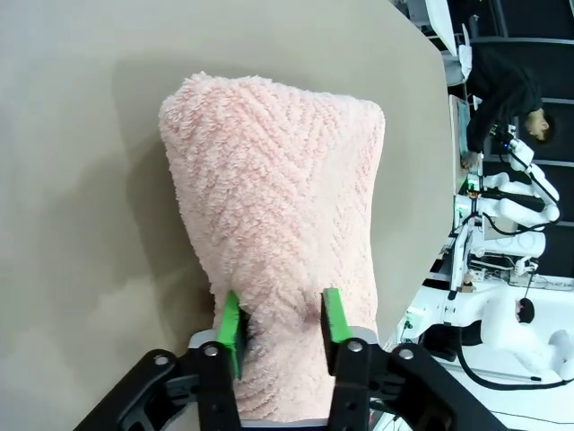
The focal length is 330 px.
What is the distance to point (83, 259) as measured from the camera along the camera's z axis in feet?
0.451

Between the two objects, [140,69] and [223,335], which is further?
[140,69]

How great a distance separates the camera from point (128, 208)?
156 millimetres

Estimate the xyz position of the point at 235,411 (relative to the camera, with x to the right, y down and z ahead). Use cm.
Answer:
(-1.4, 5.3, 7.9)

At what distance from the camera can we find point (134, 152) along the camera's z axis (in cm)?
15.6

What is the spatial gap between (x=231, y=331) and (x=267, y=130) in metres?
0.084

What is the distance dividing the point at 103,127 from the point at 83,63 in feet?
0.116

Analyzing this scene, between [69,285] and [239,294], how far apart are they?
0.085m

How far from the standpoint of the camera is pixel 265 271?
5.50 inches

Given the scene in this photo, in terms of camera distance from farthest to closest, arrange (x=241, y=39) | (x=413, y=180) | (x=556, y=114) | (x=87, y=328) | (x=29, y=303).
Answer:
(x=556, y=114)
(x=413, y=180)
(x=241, y=39)
(x=87, y=328)
(x=29, y=303)

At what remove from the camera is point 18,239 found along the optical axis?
0.109 m

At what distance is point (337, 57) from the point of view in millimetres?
320

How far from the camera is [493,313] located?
81.6 cm

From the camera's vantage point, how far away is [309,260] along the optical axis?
0.153m

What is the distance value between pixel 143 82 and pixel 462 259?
248.4 centimetres

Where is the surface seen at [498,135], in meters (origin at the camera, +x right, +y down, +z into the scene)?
(1.427, -0.574, 1.812)

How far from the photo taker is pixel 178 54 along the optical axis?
16.9 cm

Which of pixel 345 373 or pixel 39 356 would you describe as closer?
pixel 345 373

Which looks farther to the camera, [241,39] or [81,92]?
[241,39]

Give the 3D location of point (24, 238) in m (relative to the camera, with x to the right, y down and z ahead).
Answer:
(-0.117, 0.008, 0.112)

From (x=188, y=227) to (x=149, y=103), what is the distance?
2.90 inches

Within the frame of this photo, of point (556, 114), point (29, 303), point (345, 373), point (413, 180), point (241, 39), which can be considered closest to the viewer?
point (345, 373)

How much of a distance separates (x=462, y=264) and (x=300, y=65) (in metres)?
2.394
